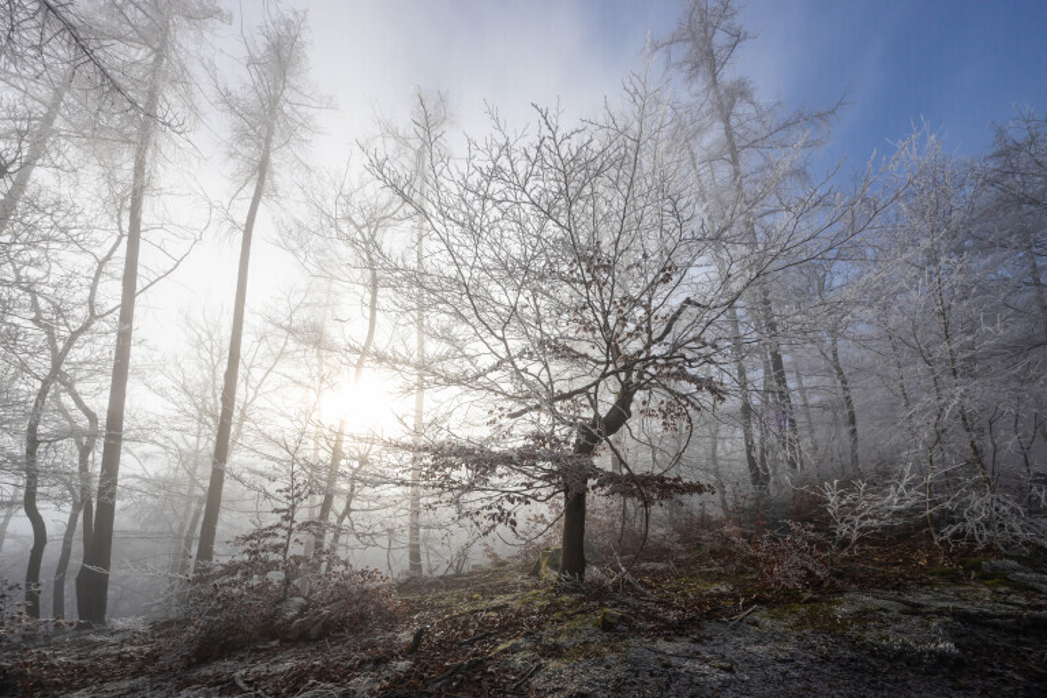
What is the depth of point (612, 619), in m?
3.572
